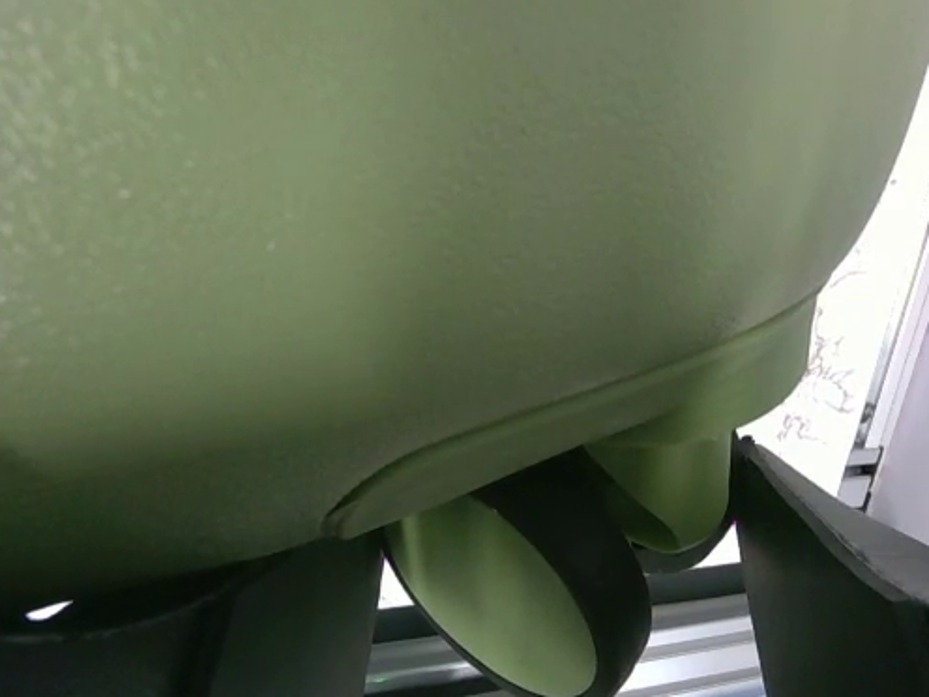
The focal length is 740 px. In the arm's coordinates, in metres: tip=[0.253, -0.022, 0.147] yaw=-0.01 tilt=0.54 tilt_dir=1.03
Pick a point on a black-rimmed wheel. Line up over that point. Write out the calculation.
Black-rimmed wheel: pixel (521, 606)
Where the gripper would land: (561, 463)
Offset right in the picture ≈ -0.017 m
Offset up in the picture ≈ -0.006 m
Picture right, in the arm's axes = (cos(yaw), sin(yaw)) = (cos(-0.01), sin(-0.01)) = (1.000, -0.010)
Picture up, in the arm's axes = (-sin(yaw), cos(yaw)) = (0.010, 1.000)
Move = offset right × picture right + offset up × picture up = -0.017 × (1.000, -0.010) + (-0.006) × (0.010, 1.000) = (-0.017, -0.006) m
Goal = tip + move = (0.253, -0.022) + (-0.017, -0.006) = (0.236, -0.028) m
Distance to move = √((-0.017)² + (-0.006)²) = 0.018 m
Lined up already (within 0.02 m)? 0.018 < 0.02, so yes
